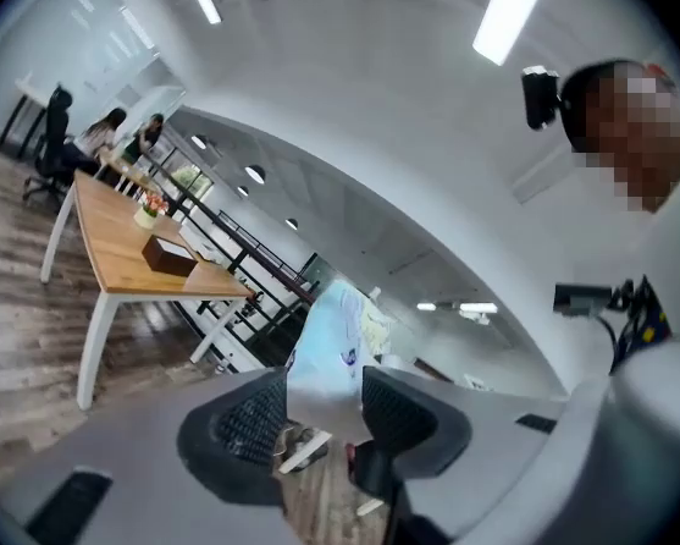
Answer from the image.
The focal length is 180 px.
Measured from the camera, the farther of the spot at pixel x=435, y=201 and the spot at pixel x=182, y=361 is the spot at pixel x=435, y=201.
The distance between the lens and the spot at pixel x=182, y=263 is 0.6 meters.
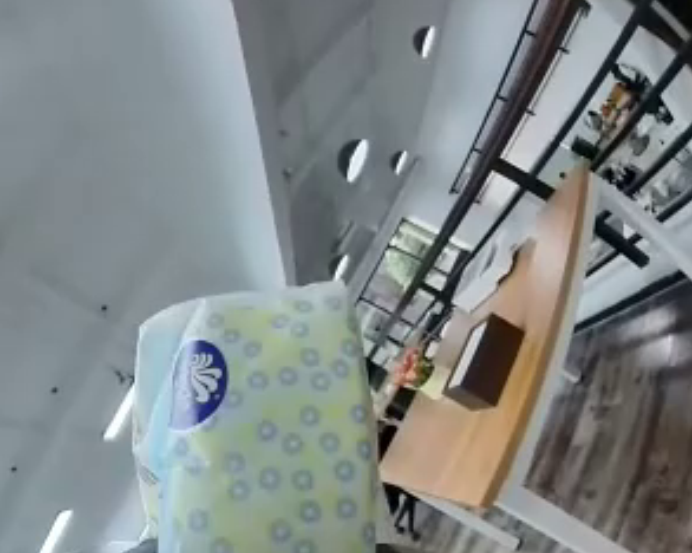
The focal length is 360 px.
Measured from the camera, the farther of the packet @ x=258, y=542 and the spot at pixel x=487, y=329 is the spot at pixel x=487, y=329.
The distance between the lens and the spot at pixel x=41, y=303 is 2.5 meters.
